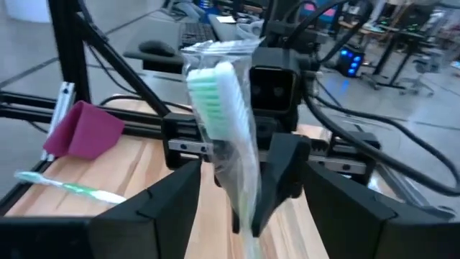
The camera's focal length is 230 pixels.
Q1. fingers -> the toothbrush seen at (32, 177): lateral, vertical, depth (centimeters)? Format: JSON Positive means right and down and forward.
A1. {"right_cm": -33.0, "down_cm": 14.7, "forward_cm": 22.7}

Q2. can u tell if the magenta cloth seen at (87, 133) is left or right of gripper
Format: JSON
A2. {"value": "left"}

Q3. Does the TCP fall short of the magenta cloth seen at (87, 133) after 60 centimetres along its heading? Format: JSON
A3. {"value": false}

